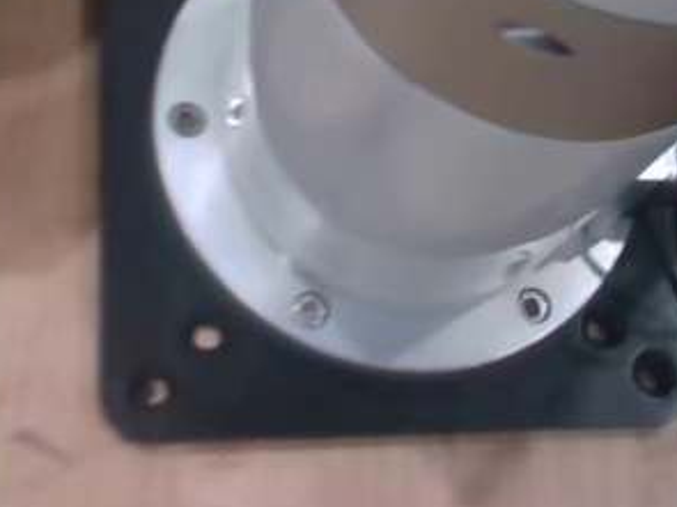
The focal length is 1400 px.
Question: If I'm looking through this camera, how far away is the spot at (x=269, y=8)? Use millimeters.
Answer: approximately 247 mm

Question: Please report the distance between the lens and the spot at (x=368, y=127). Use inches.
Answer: approximately 9.0 in

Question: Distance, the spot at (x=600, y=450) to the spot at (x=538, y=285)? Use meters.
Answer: approximately 0.094 m

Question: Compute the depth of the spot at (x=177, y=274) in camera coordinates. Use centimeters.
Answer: approximately 33.1 cm

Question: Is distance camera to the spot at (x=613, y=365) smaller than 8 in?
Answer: no

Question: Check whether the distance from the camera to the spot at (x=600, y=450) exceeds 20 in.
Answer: no

